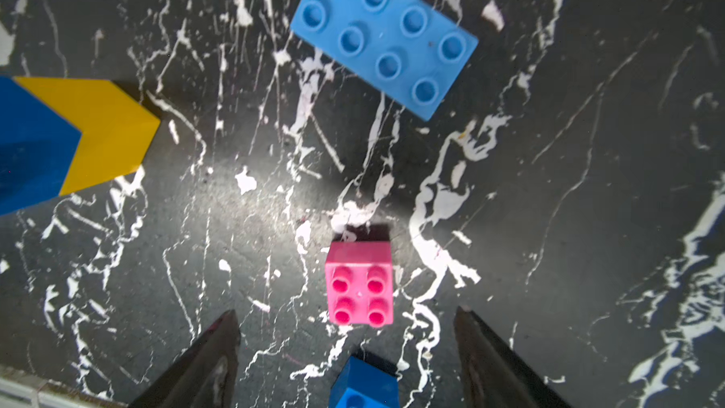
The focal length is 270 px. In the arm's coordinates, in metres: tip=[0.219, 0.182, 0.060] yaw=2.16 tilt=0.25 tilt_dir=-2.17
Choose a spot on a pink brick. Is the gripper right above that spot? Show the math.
Pink brick: pixel (359, 262)
Going straight down, the gripper lands at: (358, 270)
Error right in the image ~ 0.001 m
Error up in the image ~ 0.003 m
Image right, in the arm's axes = (cos(yaw), sin(yaw)) = (cos(2.16), sin(2.16)) = (-0.556, 0.831)
Image up, in the arm's axes = (-sin(yaw), cos(yaw)) = (-0.831, -0.556)
Move = error right * image right + error up * image up = 0.001 * (-0.556, 0.831) + 0.003 * (-0.831, -0.556) = (-0.003, -0.001) m
Target = tip + move = (0.219, 0.182) + (-0.003, -0.001) = (0.216, 0.181) m
Length of the move = sqrt((-0.003)**2 + (-0.001)**2) = 0.003 m
Lined up (within 0.02 m)? 0.003 < 0.02, so yes
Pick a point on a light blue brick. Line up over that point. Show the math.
Light blue brick: pixel (359, 16)
Going straight down, the gripper lands at: (358, 270)
Error right in the image ~ 0.000 m
Error up in the image ~ 0.100 m
Image right, in the arm's axes = (cos(yaw), sin(yaw)) = (cos(2.16), sin(2.16)) = (-0.556, 0.831)
Image up, in the arm's axes = (-sin(yaw), cos(yaw)) = (-0.831, -0.556)
Move = error right * image right + error up * image up = 0.000 * (-0.556, 0.831) + 0.100 * (-0.831, -0.556) = (-0.083, -0.056) m
Target = tip + move = (0.219, 0.182) + (-0.083, -0.056) = (0.136, 0.126) m
Length of the move = sqrt((-0.083)**2 + (-0.056)**2) = 0.100 m
Already lined up (within 0.02 m)? 0.100 >= 0.02, so no
